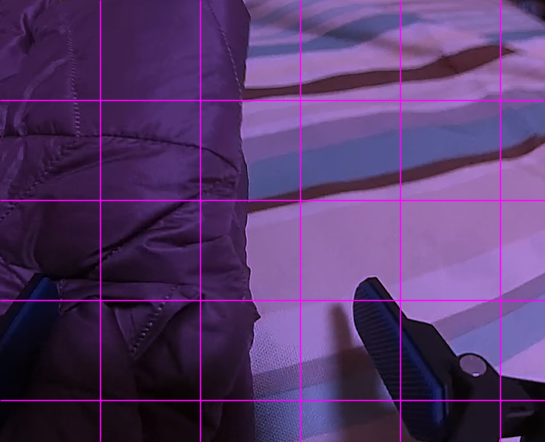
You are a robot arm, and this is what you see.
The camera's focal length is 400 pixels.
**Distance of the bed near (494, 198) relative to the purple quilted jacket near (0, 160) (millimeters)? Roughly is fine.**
around 207 mm

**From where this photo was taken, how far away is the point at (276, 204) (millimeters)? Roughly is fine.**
around 168 mm

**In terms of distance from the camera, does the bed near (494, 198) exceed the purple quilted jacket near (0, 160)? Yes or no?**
yes

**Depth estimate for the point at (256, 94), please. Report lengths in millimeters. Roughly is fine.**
around 224 mm

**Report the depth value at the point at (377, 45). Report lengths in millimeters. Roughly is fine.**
around 256 mm

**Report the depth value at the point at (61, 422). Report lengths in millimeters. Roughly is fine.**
around 74 mm

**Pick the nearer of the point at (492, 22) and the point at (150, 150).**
the point at (150, 150)

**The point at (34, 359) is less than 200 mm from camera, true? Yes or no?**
yes

